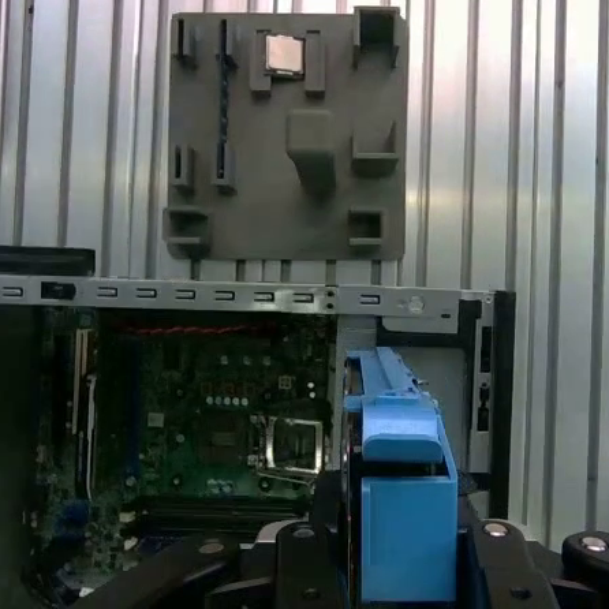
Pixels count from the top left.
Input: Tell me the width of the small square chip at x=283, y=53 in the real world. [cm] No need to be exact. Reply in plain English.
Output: The estimated width of the small square chip at x=283, y=53 is 3 cm.
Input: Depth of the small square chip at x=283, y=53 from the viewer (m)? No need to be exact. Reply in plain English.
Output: Seen from the camera, the small square chip at x=283, y=53 lies at a depth of 0.47 m.
